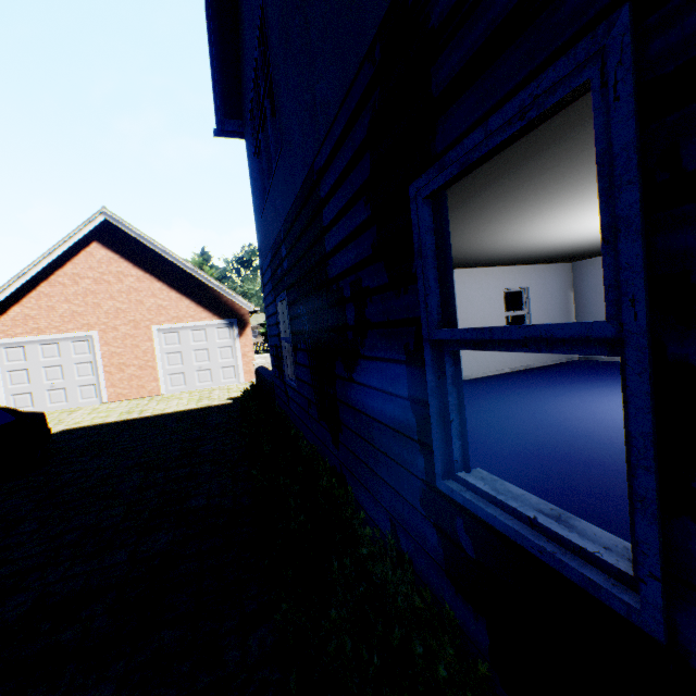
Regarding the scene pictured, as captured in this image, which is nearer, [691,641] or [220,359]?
[691,641]

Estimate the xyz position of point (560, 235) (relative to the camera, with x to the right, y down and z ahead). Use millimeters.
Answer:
(4136, -2190, 6770)

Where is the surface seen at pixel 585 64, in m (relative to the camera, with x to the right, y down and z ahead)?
(0.63, -0.75, 0.92)

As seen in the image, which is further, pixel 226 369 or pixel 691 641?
pixel 226 369

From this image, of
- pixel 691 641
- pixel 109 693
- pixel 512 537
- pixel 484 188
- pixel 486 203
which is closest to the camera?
pixel 691 641

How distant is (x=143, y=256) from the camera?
14.9 metres

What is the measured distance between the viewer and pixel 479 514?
1.57 metres

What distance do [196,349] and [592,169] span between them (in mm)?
15402

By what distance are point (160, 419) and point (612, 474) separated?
478 inches

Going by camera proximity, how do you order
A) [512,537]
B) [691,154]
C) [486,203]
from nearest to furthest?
[691,154]
[512,537]
[486,203]

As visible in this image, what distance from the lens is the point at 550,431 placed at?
5254 millimetres

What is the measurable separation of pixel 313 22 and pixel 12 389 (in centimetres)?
1717

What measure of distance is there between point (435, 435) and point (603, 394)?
22.9 feet

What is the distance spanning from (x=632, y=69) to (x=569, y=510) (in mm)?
3469

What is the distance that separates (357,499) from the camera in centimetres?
330

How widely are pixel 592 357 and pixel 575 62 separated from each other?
12.6m

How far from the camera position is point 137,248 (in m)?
14.8

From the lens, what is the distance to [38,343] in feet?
45.2

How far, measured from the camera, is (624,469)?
3.84 meters

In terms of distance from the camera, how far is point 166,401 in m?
14.0

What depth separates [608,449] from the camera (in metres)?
4.39

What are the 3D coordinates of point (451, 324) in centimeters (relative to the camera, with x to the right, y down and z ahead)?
(56, -13, 187)

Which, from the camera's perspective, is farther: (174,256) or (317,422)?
(174,256)
